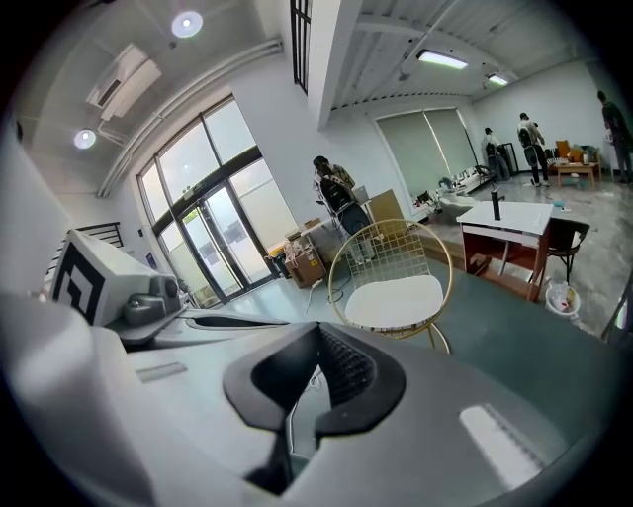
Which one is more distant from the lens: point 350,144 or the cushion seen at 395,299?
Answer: Point 350,144 is further.
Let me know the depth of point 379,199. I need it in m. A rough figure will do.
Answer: Point 379,199 sits about 2.67 m away.
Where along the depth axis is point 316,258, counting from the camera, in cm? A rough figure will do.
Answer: Close to 211 cm.
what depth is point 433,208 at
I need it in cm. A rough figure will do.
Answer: It's about 271 cm away.
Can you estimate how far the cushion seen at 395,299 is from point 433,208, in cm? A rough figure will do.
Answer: 323 cm or so.
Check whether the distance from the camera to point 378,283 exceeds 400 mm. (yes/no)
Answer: yes
